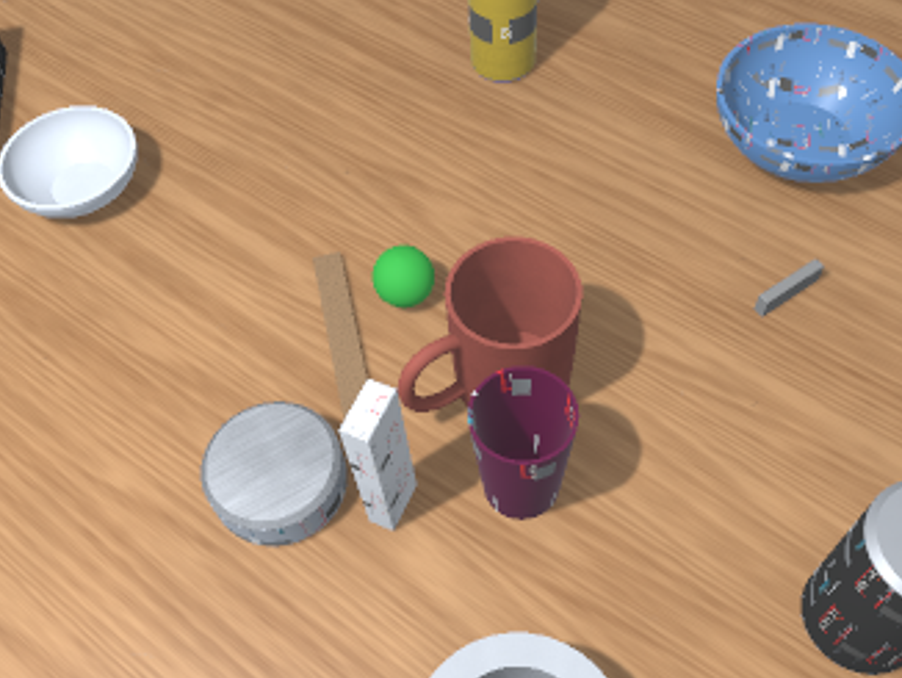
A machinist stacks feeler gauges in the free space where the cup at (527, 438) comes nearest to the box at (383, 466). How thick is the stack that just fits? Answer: about 0.035 m
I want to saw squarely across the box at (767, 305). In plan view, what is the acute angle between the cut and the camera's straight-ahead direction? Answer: about 34 deg
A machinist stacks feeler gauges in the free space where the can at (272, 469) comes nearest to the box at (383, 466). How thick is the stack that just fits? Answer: about 0.020 m
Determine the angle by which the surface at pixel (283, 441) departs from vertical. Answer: about 90 deg
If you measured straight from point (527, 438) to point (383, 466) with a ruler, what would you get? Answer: about 0.112 m
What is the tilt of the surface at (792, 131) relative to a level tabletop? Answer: about 0 deg
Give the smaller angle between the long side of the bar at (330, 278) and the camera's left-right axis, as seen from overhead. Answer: about 77 deg
